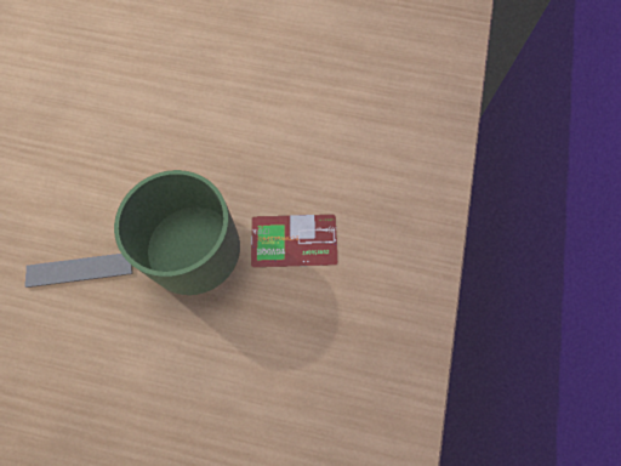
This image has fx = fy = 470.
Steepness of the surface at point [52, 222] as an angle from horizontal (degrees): 0
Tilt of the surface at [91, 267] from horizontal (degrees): 0
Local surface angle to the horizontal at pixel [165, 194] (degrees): 90
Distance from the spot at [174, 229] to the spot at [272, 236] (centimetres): 9.9
